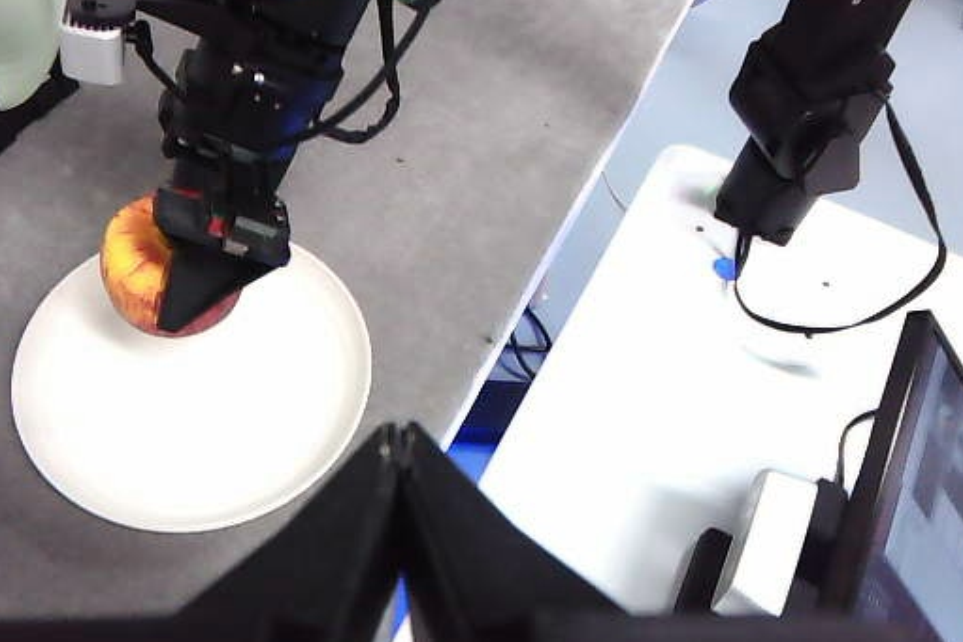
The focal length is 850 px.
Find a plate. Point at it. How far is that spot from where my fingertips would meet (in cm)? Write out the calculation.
Where the fingertips would meet: pixel (405, 483), depth ≈ 12.3 cm
Plate: pixel (198, 432), depth ≈ 49.2 cm
Ahead = object depth - fingertip depth = 49.2 - 12.3 = 36.9 cm
Right of the fingertips ≈ -11.6 cm
Down from the fingertips ≈ 5.9 cm
Distance = √(ahead² + right² + down²) = √(36.9² + (-11.6)² + 5.9²) = 39.1 cm
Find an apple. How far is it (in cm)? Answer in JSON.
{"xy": [134, 253], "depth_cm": 44.4}
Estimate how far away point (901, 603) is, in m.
0.38
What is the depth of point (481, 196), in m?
0.62
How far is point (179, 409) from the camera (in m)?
0.50
